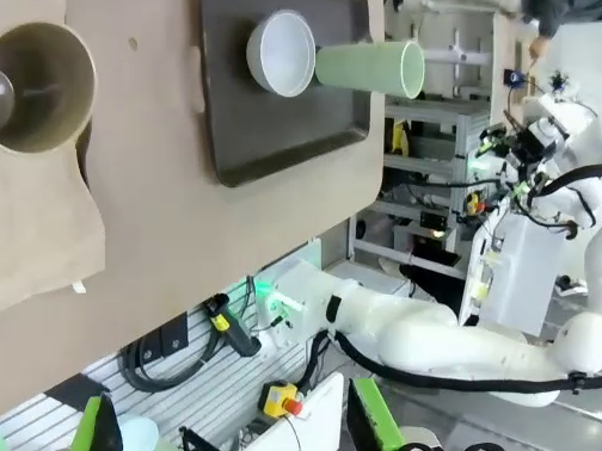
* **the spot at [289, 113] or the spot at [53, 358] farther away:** spot at [289, 113]
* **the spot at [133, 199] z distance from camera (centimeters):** 48
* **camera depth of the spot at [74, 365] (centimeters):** 45
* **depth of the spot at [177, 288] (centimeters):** 56
